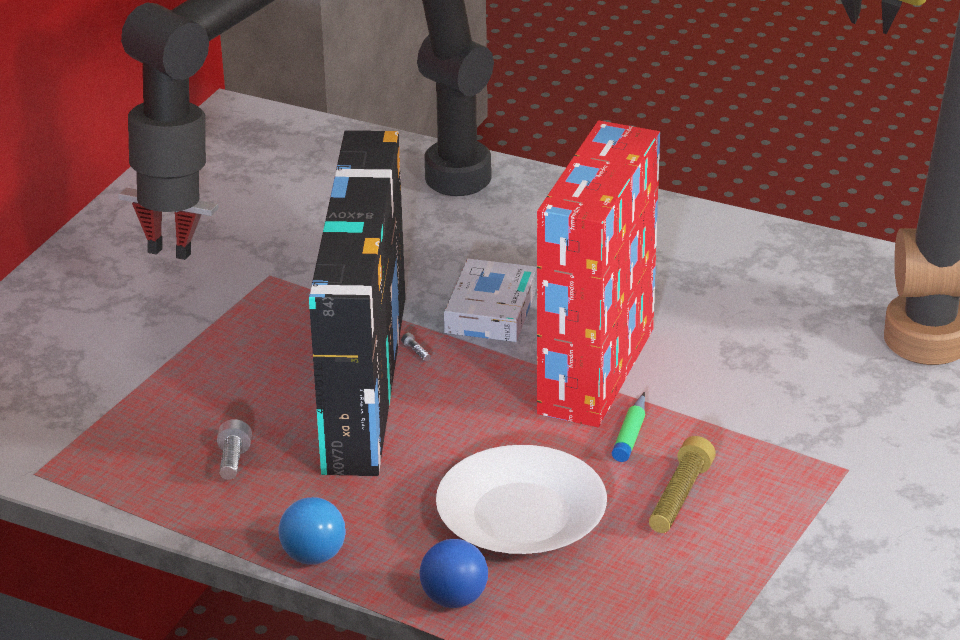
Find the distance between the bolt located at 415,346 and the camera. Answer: Around 2.19 m.
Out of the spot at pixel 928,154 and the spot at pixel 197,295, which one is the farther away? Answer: The spot at pixel 928,154.
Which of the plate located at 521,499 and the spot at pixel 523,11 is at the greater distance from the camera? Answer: The spot at pixel 523,11.
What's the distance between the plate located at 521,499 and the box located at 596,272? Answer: Around 0.21 m.
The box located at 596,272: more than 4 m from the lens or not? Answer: No.
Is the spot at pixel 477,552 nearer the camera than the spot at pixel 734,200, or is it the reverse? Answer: The spot at pixel 477,552.
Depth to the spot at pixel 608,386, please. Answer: Around 2.10 m.
